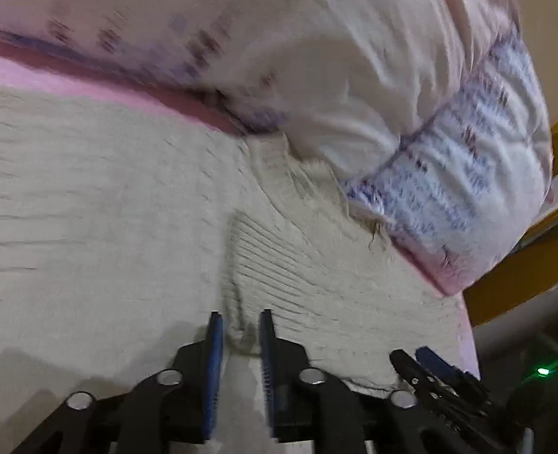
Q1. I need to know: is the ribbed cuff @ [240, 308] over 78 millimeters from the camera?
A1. Yep.

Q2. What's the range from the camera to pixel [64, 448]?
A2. About 39 millimeters.

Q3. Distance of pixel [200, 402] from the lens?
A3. About 68 millimeters.

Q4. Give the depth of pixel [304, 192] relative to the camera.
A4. About 252 millimeters.

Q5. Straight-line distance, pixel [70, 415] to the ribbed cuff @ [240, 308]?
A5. About 103 millimeters.

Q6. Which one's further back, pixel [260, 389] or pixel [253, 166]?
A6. Pixel [253, 166].

